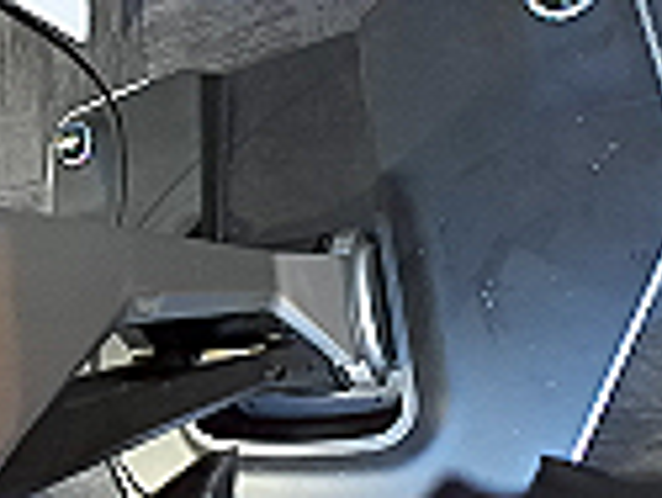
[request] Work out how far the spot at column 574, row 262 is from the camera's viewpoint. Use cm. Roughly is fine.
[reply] 37 centimeters.
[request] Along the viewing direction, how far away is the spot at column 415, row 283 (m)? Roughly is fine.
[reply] 0.40 meters.
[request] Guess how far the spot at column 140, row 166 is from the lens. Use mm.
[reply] 527 millimeters.
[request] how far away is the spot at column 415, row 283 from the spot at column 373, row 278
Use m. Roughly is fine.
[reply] 0.07 meters.
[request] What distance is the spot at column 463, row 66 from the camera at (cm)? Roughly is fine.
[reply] 43 centimeters.
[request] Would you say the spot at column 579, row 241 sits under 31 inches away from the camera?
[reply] Yes.
